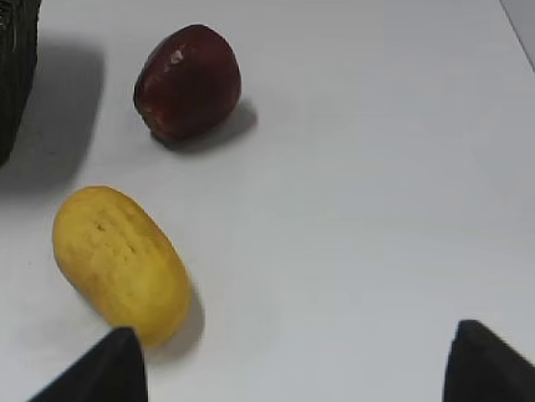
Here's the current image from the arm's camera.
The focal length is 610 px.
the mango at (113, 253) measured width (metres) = 0.056
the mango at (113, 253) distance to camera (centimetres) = 34.1
